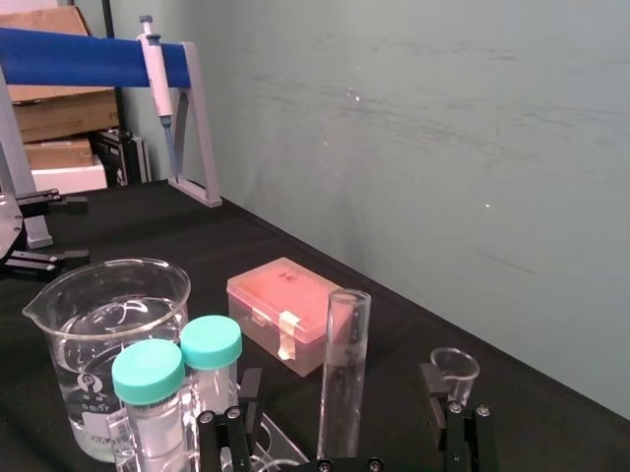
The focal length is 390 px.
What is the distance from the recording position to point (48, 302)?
254mm

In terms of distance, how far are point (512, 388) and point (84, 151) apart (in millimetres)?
1767

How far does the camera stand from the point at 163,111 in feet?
2.018

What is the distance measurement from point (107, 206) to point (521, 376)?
2.262 feet

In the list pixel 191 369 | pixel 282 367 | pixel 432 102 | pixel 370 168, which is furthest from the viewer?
pixel 370 168

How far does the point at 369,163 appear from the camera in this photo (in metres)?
0.837

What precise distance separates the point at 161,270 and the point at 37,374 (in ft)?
0.586

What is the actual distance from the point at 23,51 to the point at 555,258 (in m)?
0.815

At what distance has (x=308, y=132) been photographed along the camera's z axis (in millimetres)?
947

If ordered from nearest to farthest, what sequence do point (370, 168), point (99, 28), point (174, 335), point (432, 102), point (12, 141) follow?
1. point (174, 335)
2. point (12, 141)
3. point (432, 102)
4. point (370, 168)
5. point (99, 28)

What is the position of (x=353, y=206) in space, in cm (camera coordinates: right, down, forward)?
(8.2, -8.2, 90.5)

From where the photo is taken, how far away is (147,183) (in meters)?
0.817

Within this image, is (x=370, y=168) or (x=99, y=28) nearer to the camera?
(x=370, y=168)

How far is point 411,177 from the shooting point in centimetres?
76.8

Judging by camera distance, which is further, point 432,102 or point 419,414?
point 432,102

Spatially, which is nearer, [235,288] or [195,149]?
[235,288]

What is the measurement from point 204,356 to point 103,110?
5.949ft

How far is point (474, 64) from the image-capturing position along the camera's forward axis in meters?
0.625

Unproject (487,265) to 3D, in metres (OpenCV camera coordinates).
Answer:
(0.306, 0.041, 0.699)

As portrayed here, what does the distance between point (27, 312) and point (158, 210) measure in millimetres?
485

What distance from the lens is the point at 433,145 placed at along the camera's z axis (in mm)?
715

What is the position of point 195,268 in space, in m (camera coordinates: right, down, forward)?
(-0.166, 0.036, 0.522)

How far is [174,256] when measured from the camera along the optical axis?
0.549 meters
